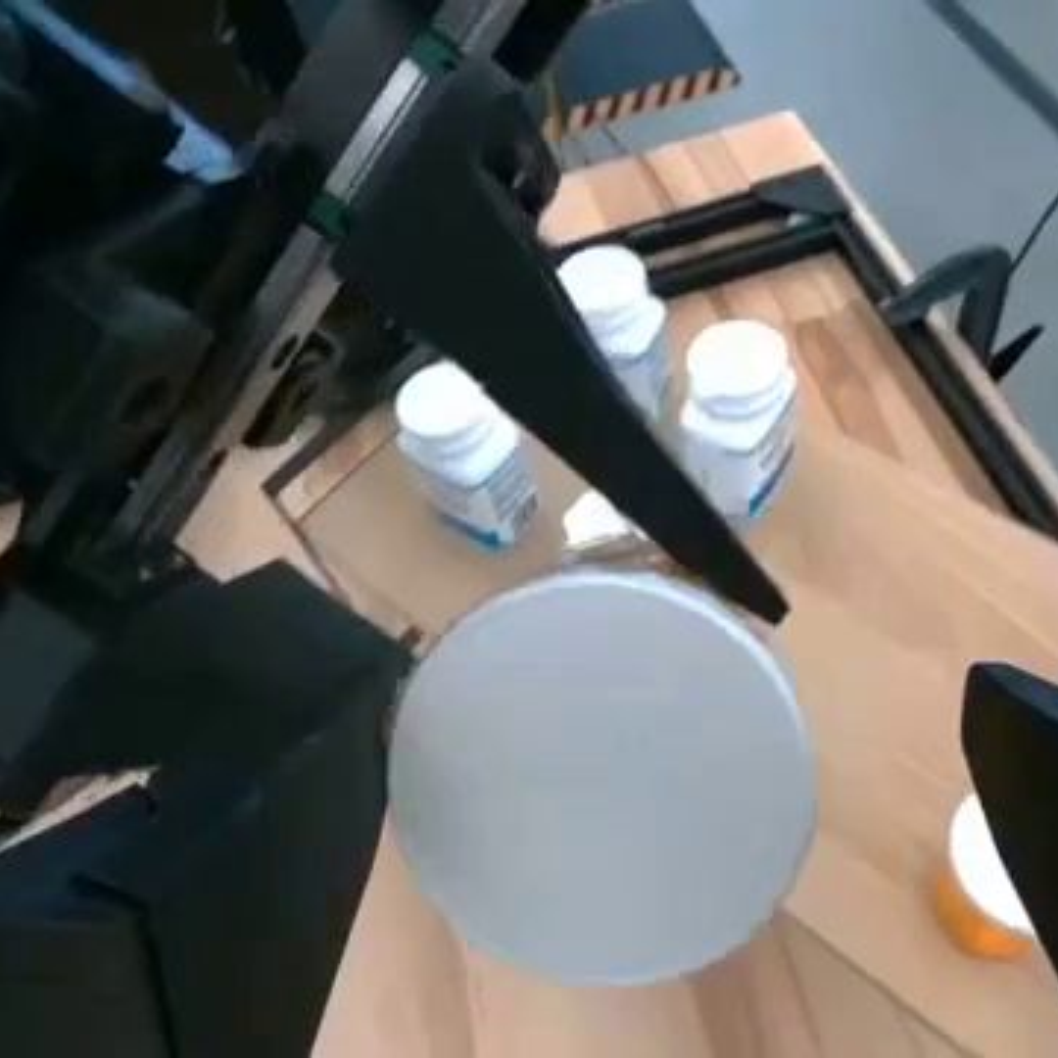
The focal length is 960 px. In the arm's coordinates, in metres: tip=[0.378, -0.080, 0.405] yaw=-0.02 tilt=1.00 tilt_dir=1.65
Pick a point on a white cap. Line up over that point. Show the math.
White cap: pixel (592, 771)
Going straight down, the gripper lands at: (692, 695)
Gap right in the picture ~ -0.011 m
Gap up in the picture ~ -0.010 m
Picture right, in the arm's axes = (cos(yaw), sin(yaw)) = (cos(-0.02), sin(-0.02)) = (1.000, -0.020)
Picture up, in the arm's axes = (-sin(yaw), cos(yaw)) = (0.020, 1.000)
Move = gap right * picture right + gap up * picture up = -0.011 * (1.000, -0.020) + (-0.010) * (0.020, 1.000) = (-0.011, -0.010) m
Target = tip + move = (0.378, -0.080) + (-0.011, -0.010) = (0.367, -0.090) m
Distance to move = sqrt((-0.011)**2 + (-0.010)**2) = 0.015 m
Already lined up (within 0.02 m)? 0.015 < 0.02, so yes
